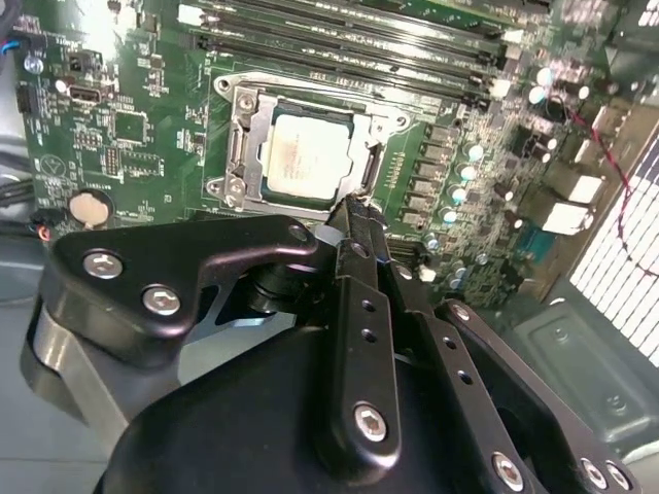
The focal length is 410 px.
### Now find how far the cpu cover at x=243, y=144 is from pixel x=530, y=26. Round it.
About 6 inches.

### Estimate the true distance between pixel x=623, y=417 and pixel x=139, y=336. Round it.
About 8 inches.

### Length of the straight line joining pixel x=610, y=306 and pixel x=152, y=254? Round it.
About 9 inches.

